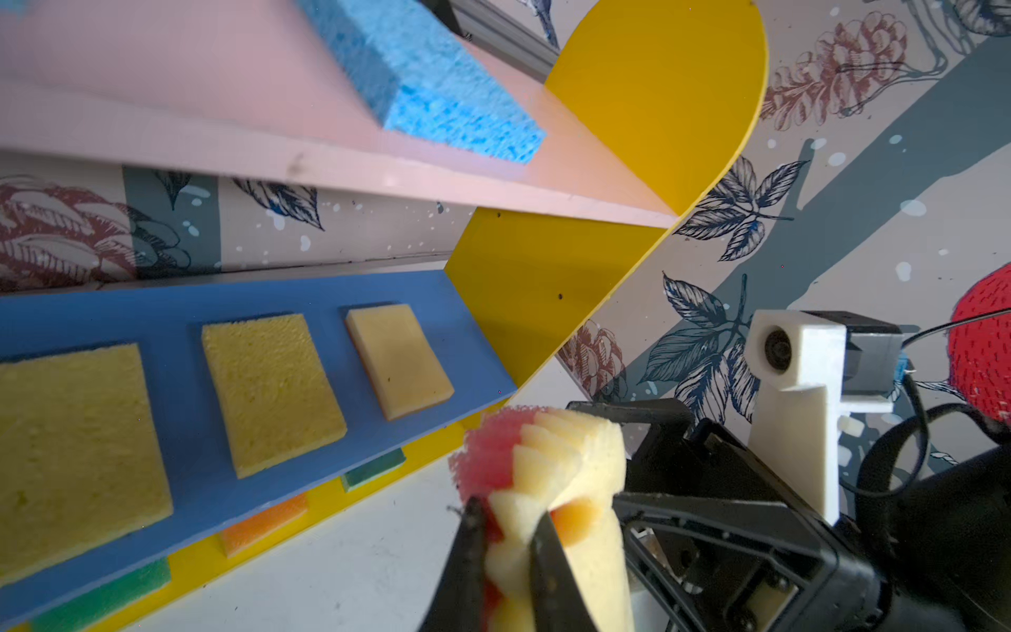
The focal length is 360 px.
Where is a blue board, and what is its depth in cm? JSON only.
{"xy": [152, 317], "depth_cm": 28.9}
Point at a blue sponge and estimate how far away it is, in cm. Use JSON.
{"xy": [429, 93], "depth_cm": 11.4}
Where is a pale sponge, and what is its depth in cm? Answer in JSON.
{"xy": [82, 470], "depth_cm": 20.6}
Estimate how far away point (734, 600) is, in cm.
14.0
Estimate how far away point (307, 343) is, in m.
0.328
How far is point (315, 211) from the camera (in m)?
0.568
